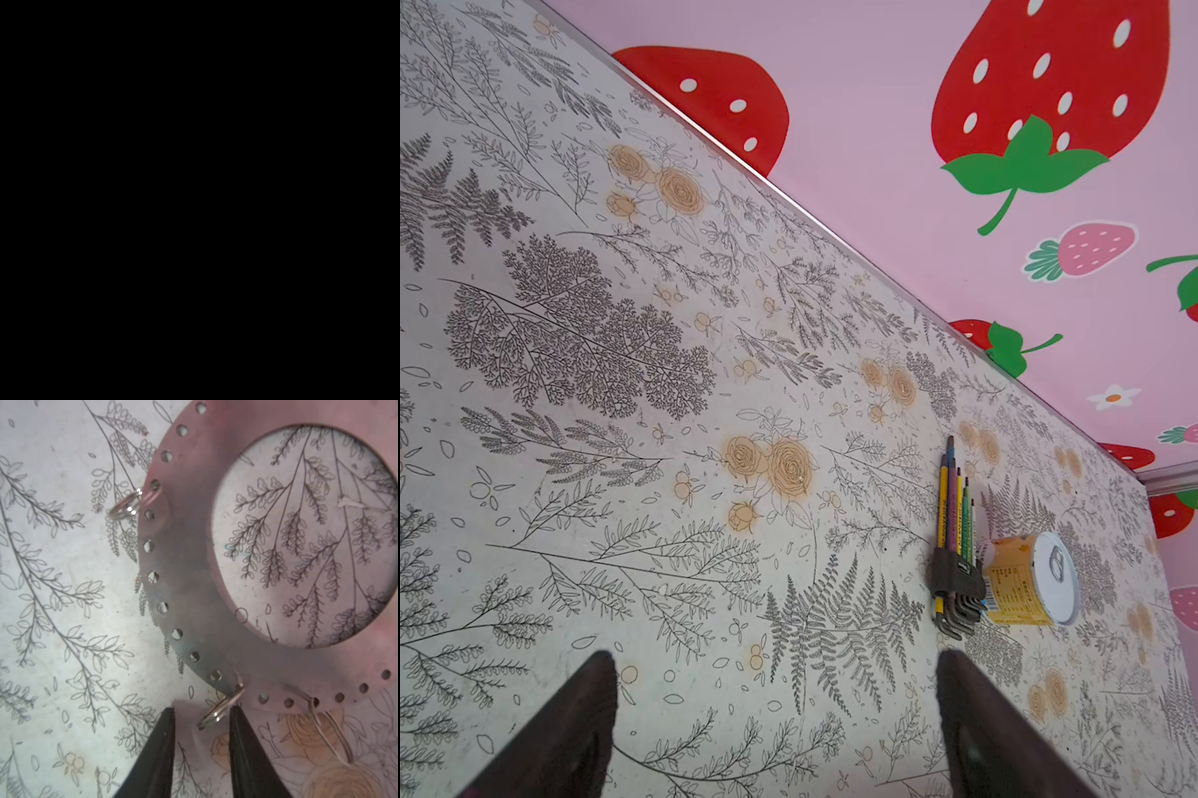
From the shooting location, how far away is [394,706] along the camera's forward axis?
10.0cm

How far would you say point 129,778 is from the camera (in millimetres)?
62

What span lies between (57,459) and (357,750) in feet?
0.577

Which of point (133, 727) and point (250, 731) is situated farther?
point (133, 727)

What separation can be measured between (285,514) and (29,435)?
0.109m

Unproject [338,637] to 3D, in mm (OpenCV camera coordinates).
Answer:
(61, 16, 97)

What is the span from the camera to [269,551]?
0.094 m

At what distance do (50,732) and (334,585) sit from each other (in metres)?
0.137

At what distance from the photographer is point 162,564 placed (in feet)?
0.309

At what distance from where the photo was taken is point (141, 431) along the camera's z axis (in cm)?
9.1

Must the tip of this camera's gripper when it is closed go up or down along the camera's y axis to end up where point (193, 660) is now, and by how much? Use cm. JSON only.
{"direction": "up", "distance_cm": 2.4}

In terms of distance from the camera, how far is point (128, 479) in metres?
0.092

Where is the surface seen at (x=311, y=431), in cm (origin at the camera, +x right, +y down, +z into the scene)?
(4.7, -6.5, 9.1)

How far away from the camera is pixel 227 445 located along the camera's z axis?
0.298ft

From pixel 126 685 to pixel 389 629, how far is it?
116 mm

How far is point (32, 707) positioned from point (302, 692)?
11.7 cm

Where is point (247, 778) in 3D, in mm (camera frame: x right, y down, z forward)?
(14, 47, 64)

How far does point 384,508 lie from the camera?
93 millimetres

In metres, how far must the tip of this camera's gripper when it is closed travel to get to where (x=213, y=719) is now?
0.007

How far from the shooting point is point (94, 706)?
99mm

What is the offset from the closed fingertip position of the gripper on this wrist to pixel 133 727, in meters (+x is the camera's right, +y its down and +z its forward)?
(-0.030, 0.004, 0.004)

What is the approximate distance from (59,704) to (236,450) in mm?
126

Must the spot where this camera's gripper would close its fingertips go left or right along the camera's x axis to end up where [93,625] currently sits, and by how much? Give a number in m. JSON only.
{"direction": "left", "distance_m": 0.045}
